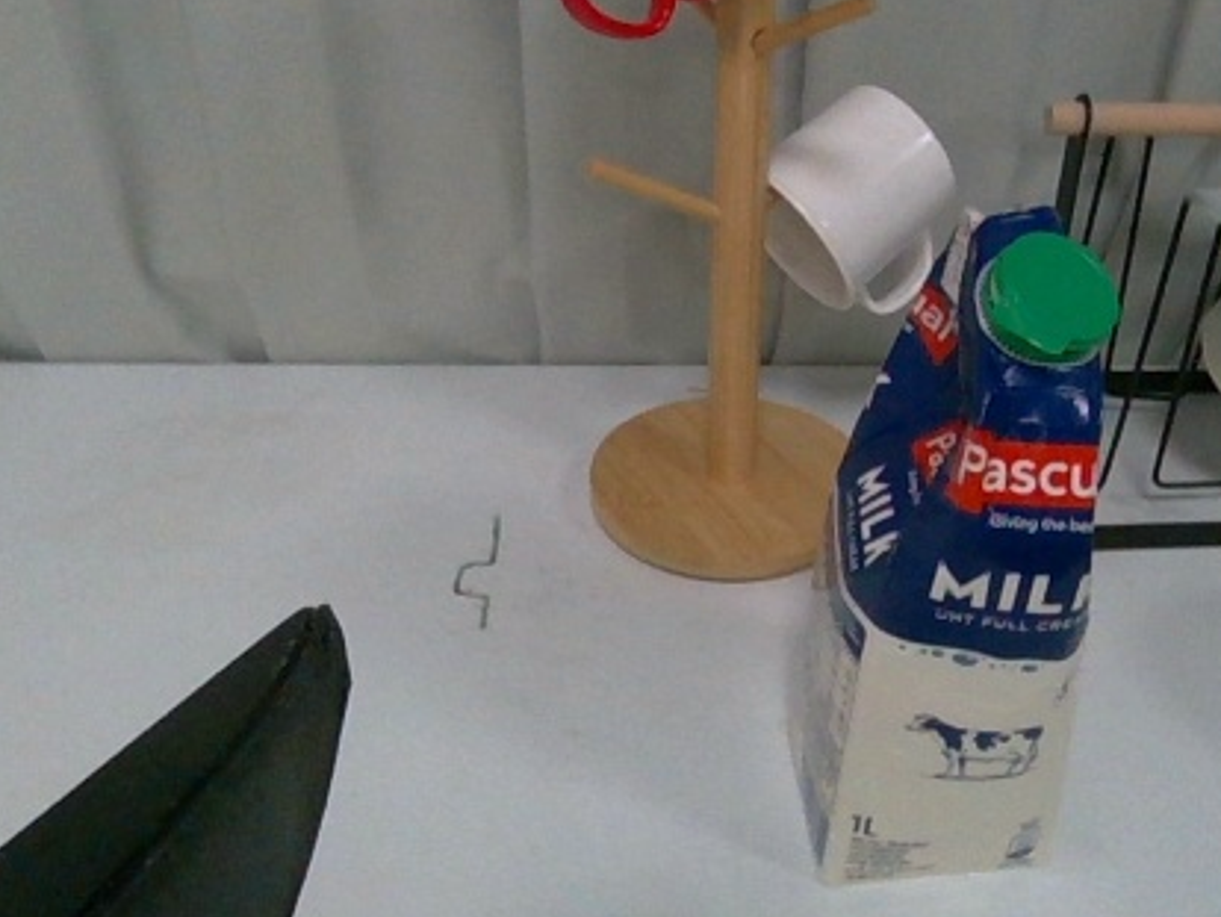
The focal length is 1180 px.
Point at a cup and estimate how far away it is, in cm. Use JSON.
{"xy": [859, 184], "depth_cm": 46.3}
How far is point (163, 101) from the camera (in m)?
0.529
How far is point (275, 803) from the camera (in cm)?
8.6
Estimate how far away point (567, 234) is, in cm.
56.6
